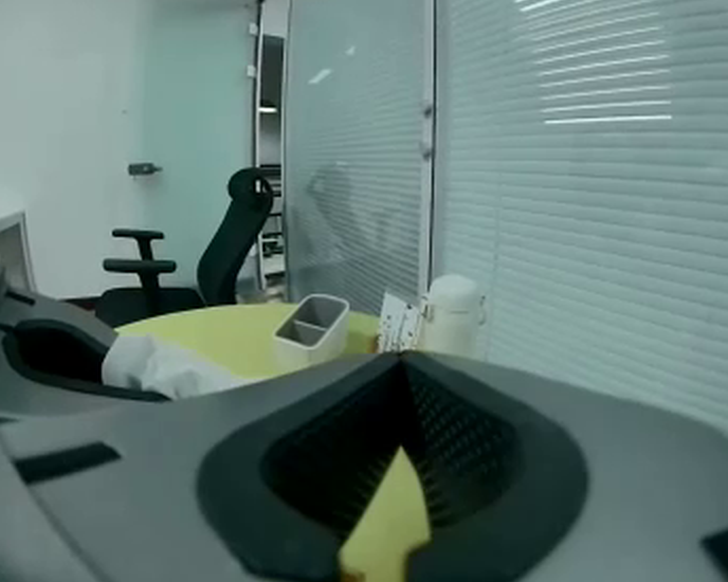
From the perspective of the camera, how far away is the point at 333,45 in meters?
0.806

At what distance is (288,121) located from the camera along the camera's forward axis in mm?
1209

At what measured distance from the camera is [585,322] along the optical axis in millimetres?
419

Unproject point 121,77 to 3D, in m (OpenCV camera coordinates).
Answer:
(-1.461, -1.102, 1.359)

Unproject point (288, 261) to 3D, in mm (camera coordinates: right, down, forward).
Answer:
(-343, -127, 1462)

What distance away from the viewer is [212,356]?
0.565m

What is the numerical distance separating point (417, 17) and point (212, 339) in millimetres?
789

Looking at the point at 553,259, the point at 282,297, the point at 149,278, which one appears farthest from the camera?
the point at 282,297

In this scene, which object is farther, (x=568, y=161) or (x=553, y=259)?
(x=553, y=259)

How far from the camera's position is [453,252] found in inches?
24.19

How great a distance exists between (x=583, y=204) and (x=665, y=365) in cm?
25.0

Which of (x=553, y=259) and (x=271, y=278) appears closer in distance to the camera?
(x=553, y=259)

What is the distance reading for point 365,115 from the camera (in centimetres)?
75.1

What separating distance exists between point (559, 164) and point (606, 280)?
0.181 meters

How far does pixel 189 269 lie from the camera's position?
6.371 feet

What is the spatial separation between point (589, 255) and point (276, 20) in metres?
2.252

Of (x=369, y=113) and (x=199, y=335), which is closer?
(x=199, y=335)

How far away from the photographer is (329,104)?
89.9cm

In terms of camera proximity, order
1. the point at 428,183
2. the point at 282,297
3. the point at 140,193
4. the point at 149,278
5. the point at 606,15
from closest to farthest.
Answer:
the point at 606,15, the point at 428,183, the point at 149,278, the point at 140,193, the point at 282,297

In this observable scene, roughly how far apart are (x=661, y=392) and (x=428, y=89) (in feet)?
2.150

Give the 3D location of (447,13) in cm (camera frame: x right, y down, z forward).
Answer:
(15.3, -52.7, 44.7)

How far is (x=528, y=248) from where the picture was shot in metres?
0.472

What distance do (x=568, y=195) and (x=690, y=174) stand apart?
170mm
